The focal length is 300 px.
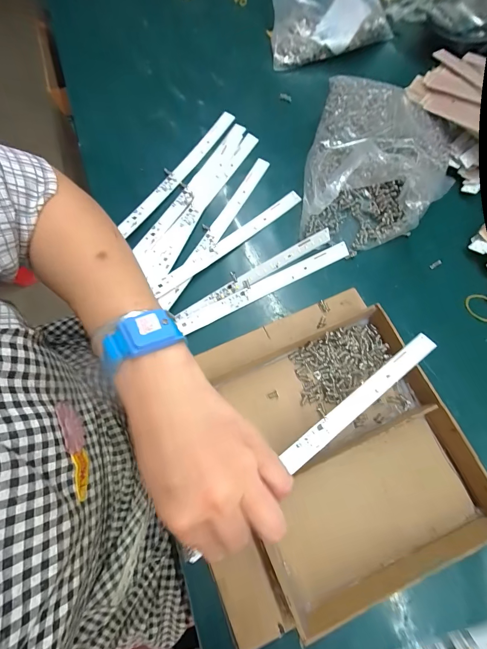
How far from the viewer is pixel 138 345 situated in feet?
0.634

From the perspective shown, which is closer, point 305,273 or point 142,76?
point 305,273

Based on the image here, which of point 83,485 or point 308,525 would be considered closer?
point 83,485

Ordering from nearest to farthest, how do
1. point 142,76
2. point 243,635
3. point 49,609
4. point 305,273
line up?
point 49,609 → point 243,635 → point 305,273 → point 142,76

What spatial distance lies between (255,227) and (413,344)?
22.8cm

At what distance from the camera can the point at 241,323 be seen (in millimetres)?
342

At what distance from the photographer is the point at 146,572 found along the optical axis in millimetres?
342

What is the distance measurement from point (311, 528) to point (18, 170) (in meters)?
0.387

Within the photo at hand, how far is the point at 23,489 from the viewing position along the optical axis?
0.171 meters

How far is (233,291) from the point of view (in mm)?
346

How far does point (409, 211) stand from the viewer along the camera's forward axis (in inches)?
14.57

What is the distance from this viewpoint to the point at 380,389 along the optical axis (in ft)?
0.920

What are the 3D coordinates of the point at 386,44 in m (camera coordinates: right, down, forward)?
(0.258, -0.503, 0.532)

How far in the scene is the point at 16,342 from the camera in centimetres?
20.3

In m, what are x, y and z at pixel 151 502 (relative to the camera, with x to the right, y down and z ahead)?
(-0.106, 0.204, 0.341)

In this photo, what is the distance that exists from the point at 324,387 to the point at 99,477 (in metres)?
0.225

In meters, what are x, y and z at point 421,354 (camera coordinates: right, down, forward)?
(0.175, 0.030, 0.291)

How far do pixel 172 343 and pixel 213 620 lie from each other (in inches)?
9.85

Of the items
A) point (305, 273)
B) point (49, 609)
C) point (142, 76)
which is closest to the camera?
point (49, 609)

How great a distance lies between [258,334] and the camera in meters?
0.338

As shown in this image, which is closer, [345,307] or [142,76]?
[345,307]

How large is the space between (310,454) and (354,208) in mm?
309

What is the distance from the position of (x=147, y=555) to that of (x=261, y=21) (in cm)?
82.7
